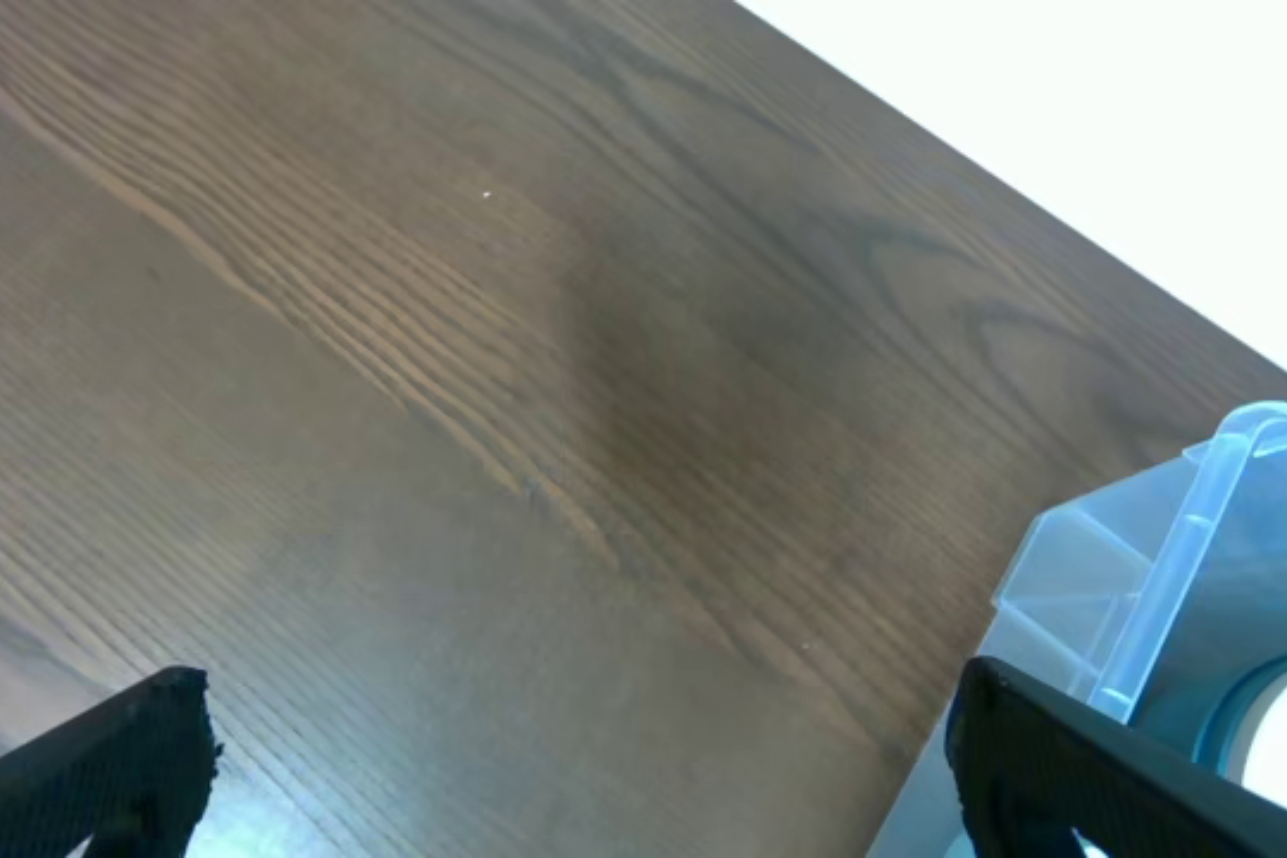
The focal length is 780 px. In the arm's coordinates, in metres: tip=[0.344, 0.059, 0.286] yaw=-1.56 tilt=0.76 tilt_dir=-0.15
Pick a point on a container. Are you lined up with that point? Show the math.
Container: at (1161, 592)
Spot straight below the gripper: (470, 673)
Offset right in the picture ~ 0.248 m
Offset up in the picture ~ 0.030 m
Picture right, in the arm's axes = (cos(yaw), sin(yaw)) = (cos(-1.56), sin(-1.56)) = (0.011, -1.000)
Picture up, in the arm's axes = (-sin(yaw), cos(yaw)) = (1.000, 0.011)
Move = offset right * picture right + offset up * picture up = 0.248 * (0.011, -1.000) + 0.030 * (1.000, 0.011) = (0.033, -0.248) m
Target = tip + move = (0.344, 0.059) + (0.033, -0.248) = (0.377, -0.189) m
Length of the move = sqrt(0.033**2 + (-0.248)**2) = 0.250 m
Lined up (within 0.02 m)? 0.250 >= 0.02, so no
